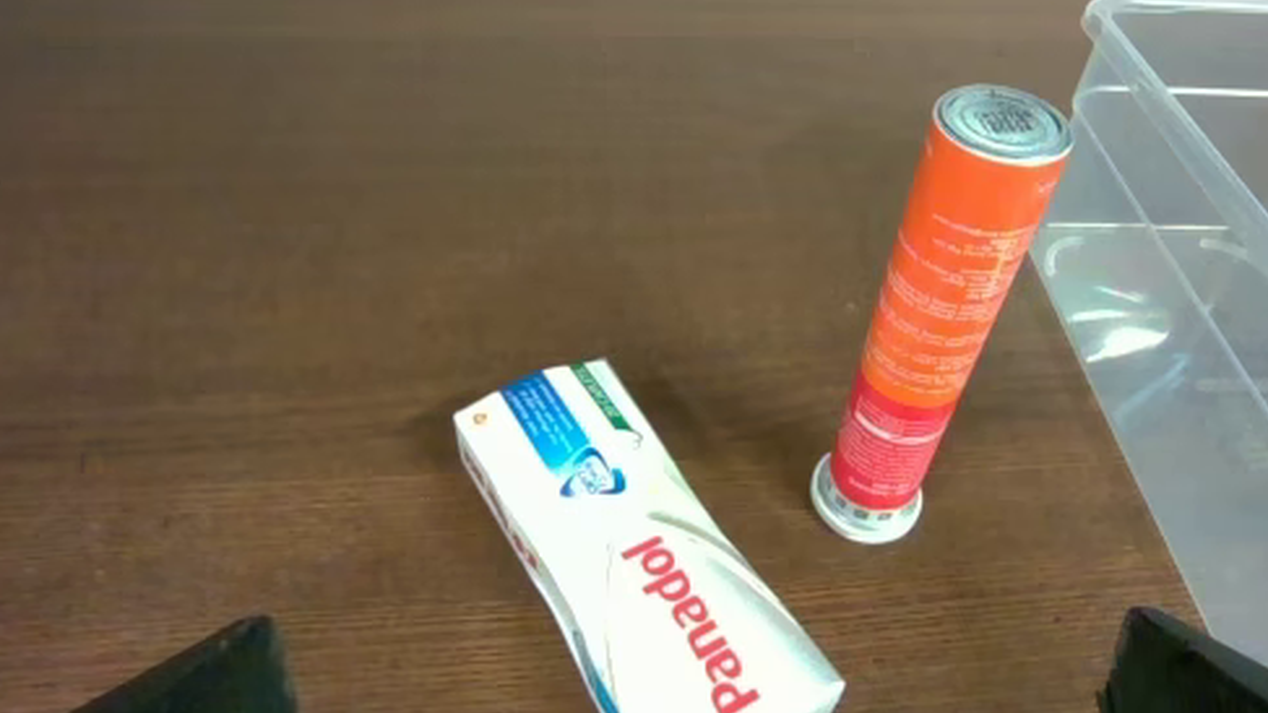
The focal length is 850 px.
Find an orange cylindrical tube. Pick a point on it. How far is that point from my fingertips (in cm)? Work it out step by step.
Where the fingertips would meet: at (698, 660), depth ≈ 9.5 cm
Orange cylindrical tube: at (998, 136), depth ≈ 16.1 cm
Forward = object depth − fingertip depth = 16.1 − 9.5 = 6.6 cm
Right of the fingertips ≈ 5.7 cm
Down from the fingertips ≈ -7.7 cm
Total distance = √(forward² + right² + down²) = √(6.6² + 5.7² + (-7.7)²) = 11.6 cm
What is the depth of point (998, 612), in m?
0.25
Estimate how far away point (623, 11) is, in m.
0.48
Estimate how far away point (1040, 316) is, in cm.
33.4
